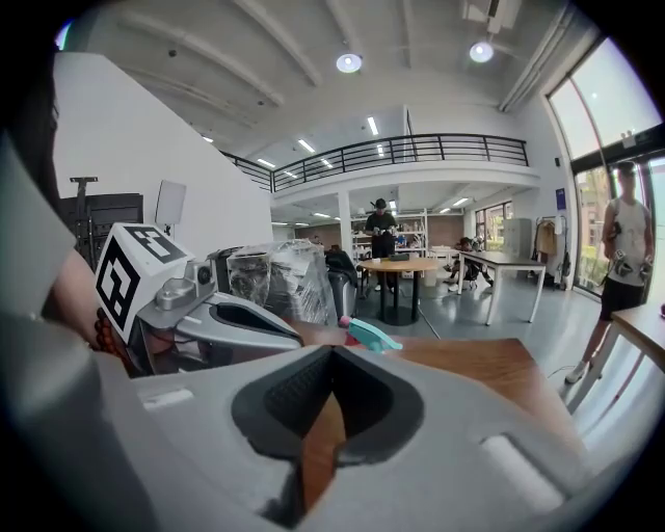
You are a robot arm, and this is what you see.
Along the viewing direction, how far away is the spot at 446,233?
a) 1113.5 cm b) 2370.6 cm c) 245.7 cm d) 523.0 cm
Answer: d
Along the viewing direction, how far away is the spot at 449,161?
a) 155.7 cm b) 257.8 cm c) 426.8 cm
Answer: b
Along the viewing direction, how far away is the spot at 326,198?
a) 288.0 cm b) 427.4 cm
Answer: b
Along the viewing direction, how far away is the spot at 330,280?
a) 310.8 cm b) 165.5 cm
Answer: b
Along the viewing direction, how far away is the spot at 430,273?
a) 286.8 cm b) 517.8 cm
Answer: a
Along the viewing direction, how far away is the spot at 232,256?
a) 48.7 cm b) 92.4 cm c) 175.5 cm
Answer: b
